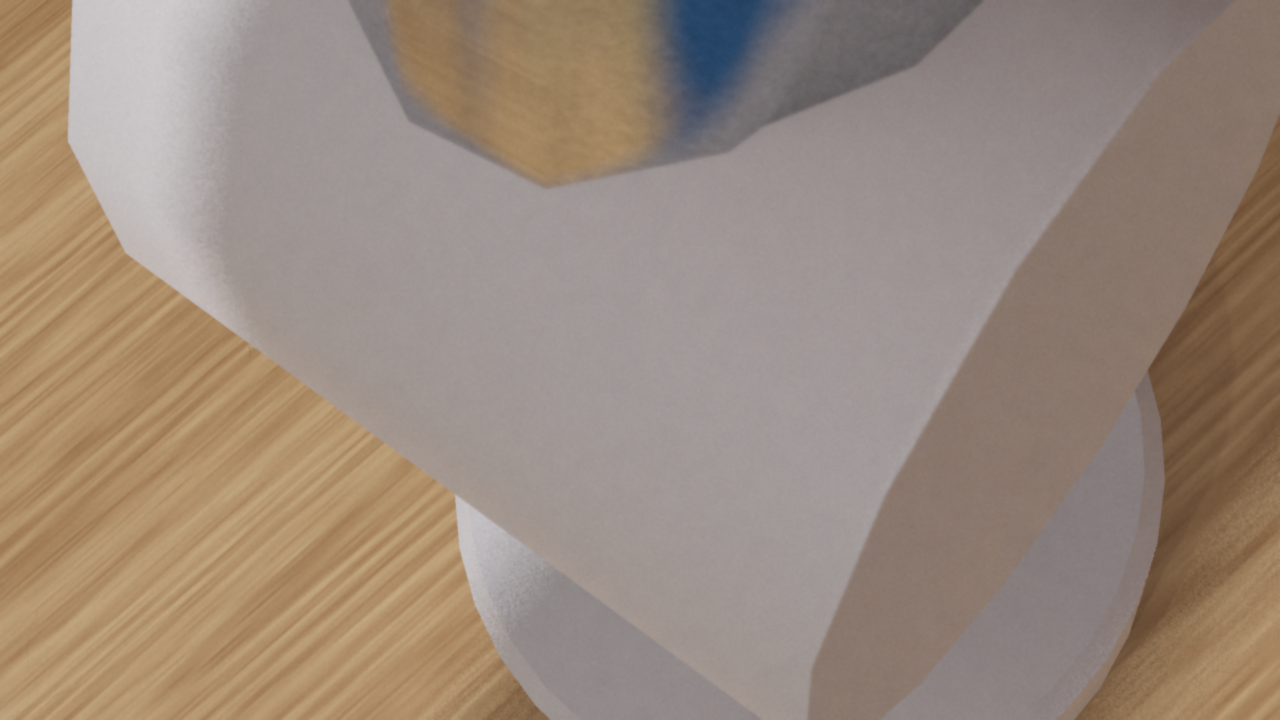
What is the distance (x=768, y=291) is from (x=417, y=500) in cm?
23.6

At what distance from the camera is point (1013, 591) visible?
320 millimetres

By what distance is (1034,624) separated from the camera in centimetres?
31.7

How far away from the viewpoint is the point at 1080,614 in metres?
0.316

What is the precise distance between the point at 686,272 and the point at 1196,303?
0.232 metres

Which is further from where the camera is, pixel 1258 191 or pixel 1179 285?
pixel 1258 191

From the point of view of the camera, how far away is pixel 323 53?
0.188 metres

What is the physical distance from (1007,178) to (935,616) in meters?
0.077

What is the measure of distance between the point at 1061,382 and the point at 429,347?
0.075 m

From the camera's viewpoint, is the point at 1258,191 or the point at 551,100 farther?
the point at 1258,191

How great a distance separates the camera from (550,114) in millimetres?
167

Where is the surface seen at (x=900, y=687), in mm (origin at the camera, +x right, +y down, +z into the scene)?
(34, 43, 225)

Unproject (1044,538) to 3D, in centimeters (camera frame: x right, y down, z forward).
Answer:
(7.7, 3.4, 32.2)

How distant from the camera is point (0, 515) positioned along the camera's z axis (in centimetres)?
40.9

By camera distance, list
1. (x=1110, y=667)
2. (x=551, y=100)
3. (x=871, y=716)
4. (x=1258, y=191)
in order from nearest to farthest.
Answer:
(x=551, y=100) < (x=871, y=716) < (x=1110, y=667) < (x=1258, y=191)

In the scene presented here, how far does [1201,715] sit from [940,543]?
0.170 meters

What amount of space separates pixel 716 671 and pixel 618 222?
2.20 inches

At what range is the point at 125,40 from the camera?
8.00 inches

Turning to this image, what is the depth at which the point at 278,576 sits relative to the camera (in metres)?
0.389

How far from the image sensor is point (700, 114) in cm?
16.4

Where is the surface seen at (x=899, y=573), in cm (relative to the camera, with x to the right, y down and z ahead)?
(2.8, 2.3, 18.5)

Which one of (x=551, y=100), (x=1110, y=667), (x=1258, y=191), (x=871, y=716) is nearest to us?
(x=551, y=100)
